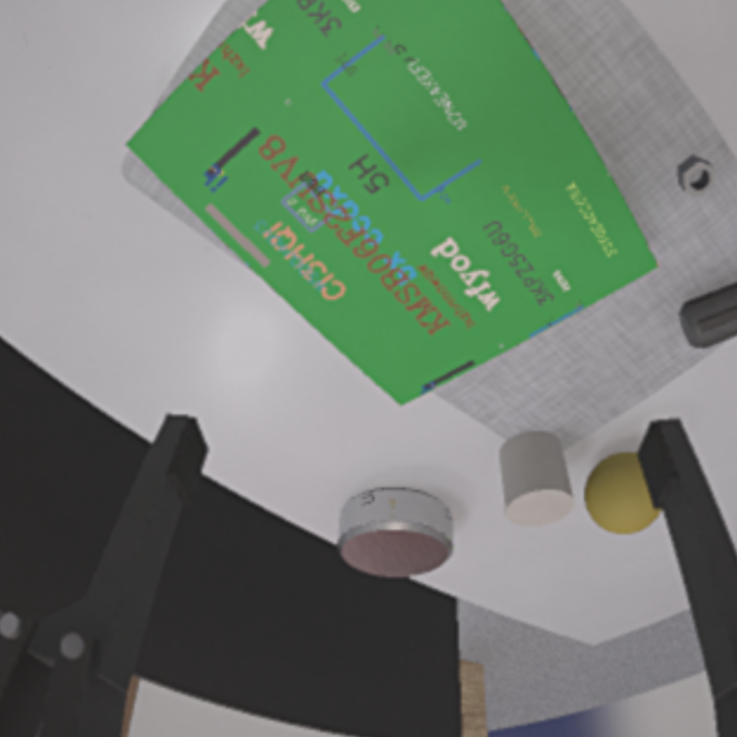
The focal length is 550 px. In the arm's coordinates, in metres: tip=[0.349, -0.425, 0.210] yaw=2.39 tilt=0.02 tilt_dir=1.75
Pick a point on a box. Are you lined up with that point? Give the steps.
Box: pixel (399, 161)
Where the gripper would land: (421, 200)
Offset right in the picture ~ -0.009 m
Offset up in the picture ~ 0.017 m
Picture right, in the arm's axes = (cos(yaw), sin(yaw)) = (cos(2.39), sin(2.39)) = (-0.731, 0.683)
Picture up, in the arm's axes = (-sin(yaw), cos(yaw)) = (-0.683, -0.731)
Move = offset right * picture right + offset up * picture up = -0.009 * (-0.731, 0.683) + 0.017 * (-0.683, -0.731) = (-0.005, -0.019) m
New position = tip + move = (0.349, -0.425) + (-0.005, -0.019) = (0.344, -0.444) m
Length of the move = sqrt((-0.005)**2 + (-0.019)**2) = 0.01965 m
Lined up (within 0.02 m)? 0.01965 < 0.02, so yes
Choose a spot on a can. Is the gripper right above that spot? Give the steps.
Can: pixel (396, 533)
Where the gripper would land: (421, 200)
Offset right in the picture ~ -0.015 m
Offset up in the picture ~ -0.236 m
Picture right, in the arm's axes = (cos(yaw), sin(yaw)) = (cos(2.39), sin(2.39)) = (-0.731, 0.683)
Picture up, in the arm's axes = (-sin(yaw), cos(yaw)) = (-0.683, -0.731)
Move = offset right * picture right + offset up * picture up = -0.015 * (-0.731, 0.683) + (-0.236) * (-0.683, -0.731) = (0.172, 0.162) m
New position = tip + move = (0.349, -0.425) + (0.172, 0.162) = (0.521, -0.263) m
Length of the move = sqrt(0.172**2 + 0.162**2) = 0.236 m
Lined up (within 0.02 m)? 0.236 >= 0.02, so no
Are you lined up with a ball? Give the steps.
Ball: pixel (620, 495)
Where the gripper would land: (421, 200)
Offset right in the picture ~ 0.125 m
Offset up in the picture ~ -0.185 m
Picture right, in the arm's axes = (cos(yaw), sin(yaw)) = (cos(2.39), sin(2.39)) = (-0.731, 0.683)
Picture up, in the arm's axes = (-sin(yaw), cos(yaw)) = (-0.683, -0.731)
Move = offset right * picture right + offset up * picture up = 0.125 * (-0.731, 0.683) + (-0.185) * (-0.683, -0.731) = (0.035, 0.221) m
New position = tip + move = (0.349, -0.425) + (0.035, 0.221) = (0.384, -0.204) m
Length of the move = sqrt(0.035**2 + 0.221**2) = 0.224 m
Lined up (within 0.02 m)? 0.224 >= 0.02, so no
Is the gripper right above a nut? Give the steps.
Nut: pixel (702, 180)
Where the gripper would land: (421, 200)
Offset right in the picture ~ 0.131 m
Offset up in the picture ~ 0.006 m
Picture right, in the arm's axes = (cos(yaw), sin(yaw)) = (cos(2.39), sin(2.39)) = (-0.731, 0.683)
Picture up, in the arm's axes = (-sin(yaw), cos(yaw)) = (-0.683, -0.731)
Move = offset right * picture right + offset up * picture up = 0.131 * (-0.731, 0.683) + 0.006 * (-0.683, -0.731) = (-0.100, 0.085) m
New position = tip + move = (0.349, -0.425) + (-0.100, 0.085) = (0.249, -0.340) m
Length of the move = sqrt((-0.100)**2 + 0.085**2) = 0.131 m
Lined up (within 0.02 m)? 0.131 >= 0.02, so no
